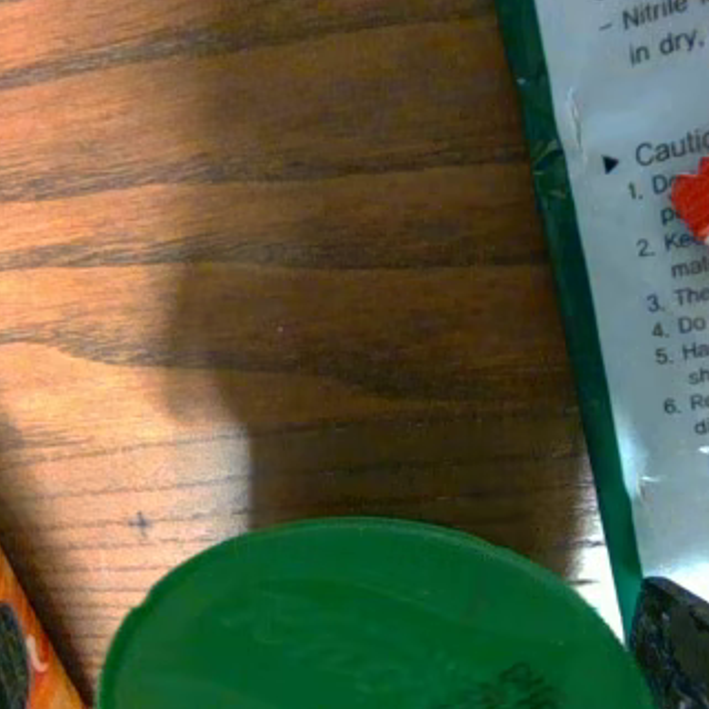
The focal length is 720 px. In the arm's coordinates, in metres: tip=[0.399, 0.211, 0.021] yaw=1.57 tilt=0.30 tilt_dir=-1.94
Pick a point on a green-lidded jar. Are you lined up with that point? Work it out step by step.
Green-lidded jar: pixel (374, 661)
Spot straight below the gripper: (309, 655)
Gap right in the picture ≈ 0.011 m
Gap up in the picture ≈ 0.010 m
Picture right, in the arm's axes = (cos(yaw), sin(yaw)) = (cos(1.57), sin(1.57)) = (0.001, 1.000)
Picture up, in the arm's axes = (-sin(yaw), cos(yaw)) = (-1.000, 0.001)
Move = gap right * picture right + gap up * picture up = 0.011 * (0.001, 1.000) + 0.010 * (-1.000, 0.001) = (-0.010, 0.011) m
Target = tip + move = (0.399, 0.211) + (-0.010, 0.011) = (0.389, 0.222) m
Distance to move = sqrt((-0.010)^2 + 0.011^2) = 0.015 m
Lined up (within 0.02 m)? 0.015 < 0.02, so yes
